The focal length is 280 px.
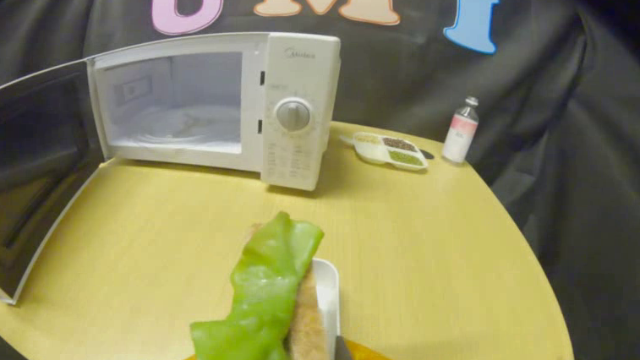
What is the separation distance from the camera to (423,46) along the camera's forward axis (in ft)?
1.909

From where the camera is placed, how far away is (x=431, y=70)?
2.030 ft

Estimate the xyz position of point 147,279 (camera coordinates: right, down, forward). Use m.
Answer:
(-0.180, 0.111, 0.222)

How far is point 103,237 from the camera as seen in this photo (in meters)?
0.258

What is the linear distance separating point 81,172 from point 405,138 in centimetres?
73.5

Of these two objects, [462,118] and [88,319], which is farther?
[462,118]

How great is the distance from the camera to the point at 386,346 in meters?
0.199

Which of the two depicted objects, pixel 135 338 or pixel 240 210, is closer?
pixel 135 338

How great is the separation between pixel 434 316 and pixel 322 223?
0.191 metres

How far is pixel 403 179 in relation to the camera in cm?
49.0

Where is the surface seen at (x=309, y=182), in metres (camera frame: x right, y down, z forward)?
(-0.015, 0.005, 0.384)

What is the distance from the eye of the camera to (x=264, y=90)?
31.0 cm

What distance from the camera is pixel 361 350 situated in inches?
4.40

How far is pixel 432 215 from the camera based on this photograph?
0.403 meters

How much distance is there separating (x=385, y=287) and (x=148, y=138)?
0.463m

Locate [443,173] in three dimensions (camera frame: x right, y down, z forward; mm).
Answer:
(267, -26, 547)

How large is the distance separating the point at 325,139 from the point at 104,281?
1.103ft

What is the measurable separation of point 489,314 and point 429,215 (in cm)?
19.7

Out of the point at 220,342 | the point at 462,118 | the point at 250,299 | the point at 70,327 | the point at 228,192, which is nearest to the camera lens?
the point at 220,342

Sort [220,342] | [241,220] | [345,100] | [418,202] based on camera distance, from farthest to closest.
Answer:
[345,100]
[418,202]
[241,220]
[220,342]

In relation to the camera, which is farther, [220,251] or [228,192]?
[228,192]

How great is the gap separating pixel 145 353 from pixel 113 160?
0.438 meters

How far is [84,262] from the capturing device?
8.55 inches
